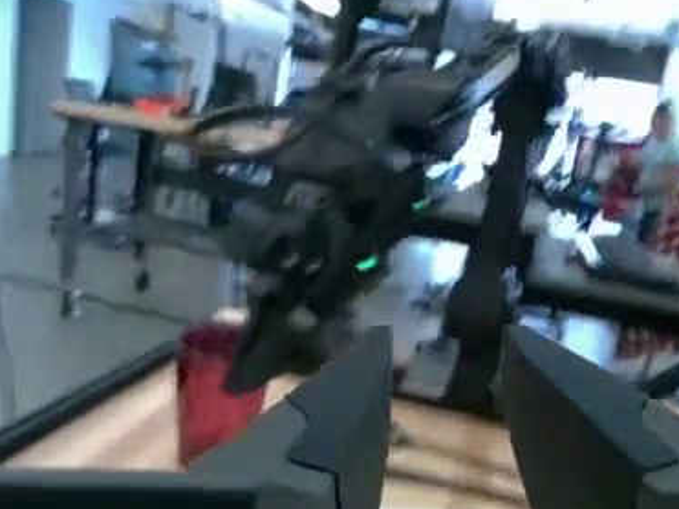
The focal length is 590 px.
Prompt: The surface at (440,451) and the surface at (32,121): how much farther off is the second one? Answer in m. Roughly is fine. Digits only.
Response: 4.6

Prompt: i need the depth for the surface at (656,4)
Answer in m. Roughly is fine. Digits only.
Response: 3.8

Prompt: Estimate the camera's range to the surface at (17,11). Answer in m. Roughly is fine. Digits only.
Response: 5.1

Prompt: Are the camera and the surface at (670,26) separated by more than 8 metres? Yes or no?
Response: No

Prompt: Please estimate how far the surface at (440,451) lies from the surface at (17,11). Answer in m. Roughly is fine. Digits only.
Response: 5.7

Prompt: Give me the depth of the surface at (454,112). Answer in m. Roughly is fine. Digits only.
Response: 0.4

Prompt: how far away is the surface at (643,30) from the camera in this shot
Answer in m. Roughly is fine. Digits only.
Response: 3.9

